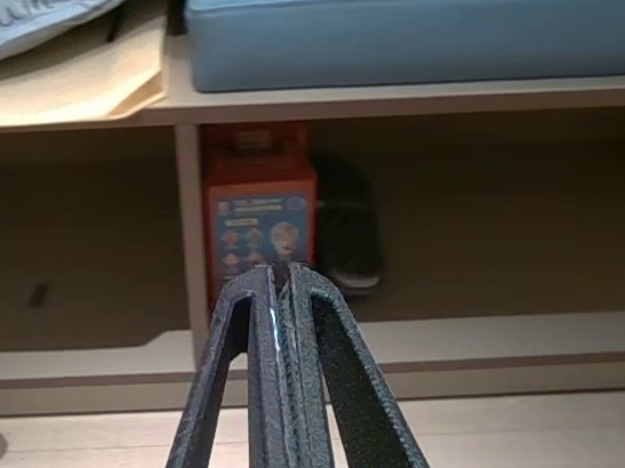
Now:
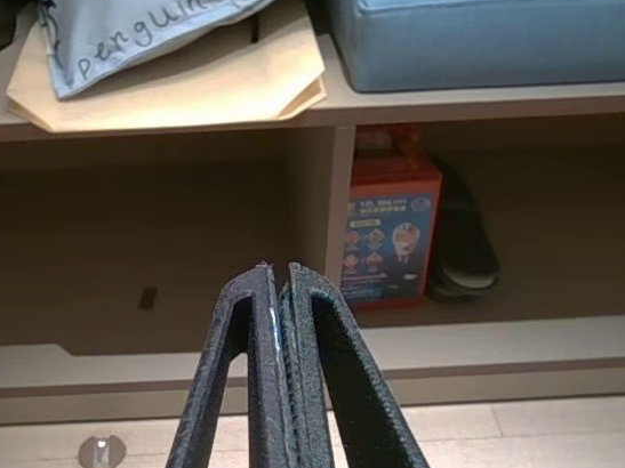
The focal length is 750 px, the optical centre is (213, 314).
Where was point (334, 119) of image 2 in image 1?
[172, 118]
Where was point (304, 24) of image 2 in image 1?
[158, 24]
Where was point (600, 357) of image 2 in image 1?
[478, 358]
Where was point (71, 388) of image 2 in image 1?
out of view
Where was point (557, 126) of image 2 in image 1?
[466, 126]
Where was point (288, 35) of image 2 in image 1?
[139, 35]
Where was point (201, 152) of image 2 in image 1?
[111, 151]
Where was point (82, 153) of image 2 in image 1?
out of view
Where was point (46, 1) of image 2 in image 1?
out of view
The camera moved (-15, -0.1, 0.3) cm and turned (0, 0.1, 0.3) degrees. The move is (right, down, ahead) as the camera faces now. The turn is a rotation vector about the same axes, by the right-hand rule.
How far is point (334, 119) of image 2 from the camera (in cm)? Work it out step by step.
In image 1: (172, 118)
Lens distortion: small
Corrected for the turn = (172, 118) rotated by (0, -0.1, -0.3) degrees = (170, 118)
Disparity in x = 170 - 334 = -164 px
Pixels from centre = 170 - 213 = -43 px
Depth = (focal length · move right - pixels from centre · move ahead) / disparity = (750 · (-15) - (-43) · 0.3) / (-164) = (-11250 - (-12.9)) / (-164) = -11237.1 / (-164) = 68.5 cm
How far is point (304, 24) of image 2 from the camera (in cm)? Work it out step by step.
In image 1: (158, 24)
Lens distortion: small
Corrected for the turn = (158, 24) rotated by (0, -0.1, -0.3) degrees = (155, 24)
Disparity in x = 155 - 304 = -149 px
Pixels from centre = 155 - 213 = -58 px
Depth = (focal length · move right - pixels from centre · move ahead) / disparity = (750 · (-15) - (-58) · 0.3) / (-149) = (-11250 - (-17.4)) / (-149) = -11232.6 / (-149) = 75.4 cm
